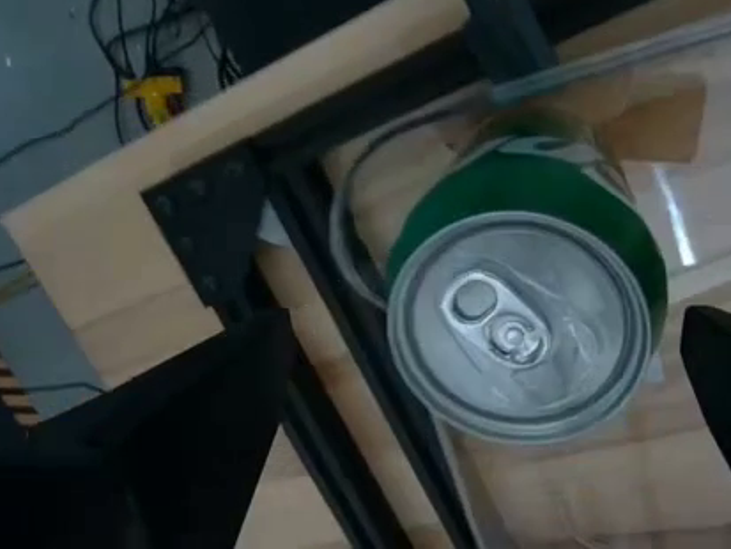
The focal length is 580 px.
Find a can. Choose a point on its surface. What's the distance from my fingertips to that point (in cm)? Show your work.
Where the fingertips would meet: at (482, 335), depth ≈ 11.0 cm
Can: at (528, 294), depth ≈ 11.9 cm
Ahead = object depth - fingertip depth = 11.9 - 11.0 = 0.9 cm
Right of the fingertips ≈ 1.0 cm
Down from the fingertips ≈ -0.7 cm
Distance = √(ahead² + right² + down²) = √(0.9² + 1.0² + (-0.7)²) = 1.5 cm
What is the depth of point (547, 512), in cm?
29.1
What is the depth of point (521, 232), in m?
0.115
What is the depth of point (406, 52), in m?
0.230
